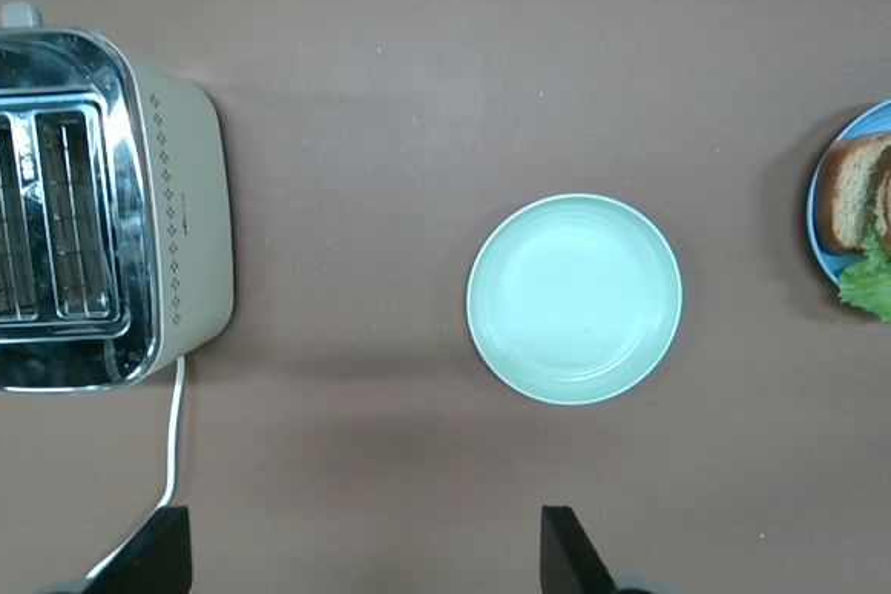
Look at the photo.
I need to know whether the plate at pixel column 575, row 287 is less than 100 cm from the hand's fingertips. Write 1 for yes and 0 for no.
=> 1
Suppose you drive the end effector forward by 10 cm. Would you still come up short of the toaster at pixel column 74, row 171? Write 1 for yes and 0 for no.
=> 1
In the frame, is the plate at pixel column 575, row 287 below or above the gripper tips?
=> Above.
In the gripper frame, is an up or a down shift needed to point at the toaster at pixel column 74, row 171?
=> Up.
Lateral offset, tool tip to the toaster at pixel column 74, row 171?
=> Left by 23.5 cm.
